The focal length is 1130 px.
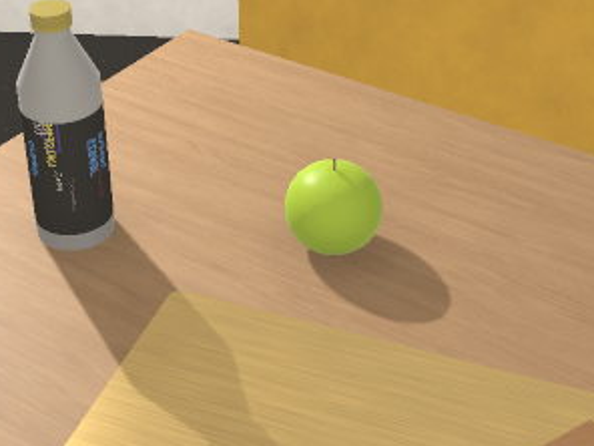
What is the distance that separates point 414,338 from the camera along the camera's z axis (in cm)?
81.0

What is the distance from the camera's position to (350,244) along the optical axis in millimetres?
854

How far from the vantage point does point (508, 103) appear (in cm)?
115.0

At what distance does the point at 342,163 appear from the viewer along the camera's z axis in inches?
34.03

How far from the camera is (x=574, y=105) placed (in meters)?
1.109
